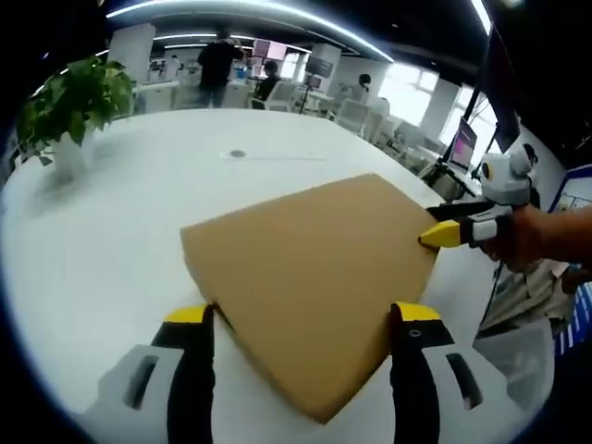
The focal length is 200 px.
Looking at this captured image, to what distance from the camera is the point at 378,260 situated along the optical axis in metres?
0.147

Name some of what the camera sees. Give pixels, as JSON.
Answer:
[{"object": "white table", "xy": [120, 231]}]

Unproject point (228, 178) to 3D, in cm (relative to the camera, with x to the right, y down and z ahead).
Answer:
(-14.4, -7.9, 34.9)

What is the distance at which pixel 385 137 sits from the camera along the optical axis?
4120 millimetres

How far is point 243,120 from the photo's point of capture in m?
0.677

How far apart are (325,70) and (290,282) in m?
4.018

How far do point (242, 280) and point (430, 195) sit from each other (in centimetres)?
72.2

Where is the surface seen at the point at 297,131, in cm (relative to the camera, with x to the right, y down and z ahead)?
(-2.3, -34.1, 69.8)

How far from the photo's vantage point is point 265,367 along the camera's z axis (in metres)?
0.072

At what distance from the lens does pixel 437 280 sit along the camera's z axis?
0.932 ft

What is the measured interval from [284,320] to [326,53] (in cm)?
680.5

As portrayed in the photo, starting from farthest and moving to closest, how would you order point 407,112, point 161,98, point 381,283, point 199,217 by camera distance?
point 407,112 > point 161,98 > point 199,217 > point 381,283

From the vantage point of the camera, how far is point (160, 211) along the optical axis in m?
0.242

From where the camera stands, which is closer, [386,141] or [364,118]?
[364,118]

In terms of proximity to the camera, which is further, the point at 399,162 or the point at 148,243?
the point at 399,162

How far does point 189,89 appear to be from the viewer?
79.34 inches

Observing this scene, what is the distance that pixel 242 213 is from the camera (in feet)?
0.492

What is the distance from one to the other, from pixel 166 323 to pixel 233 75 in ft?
18.923
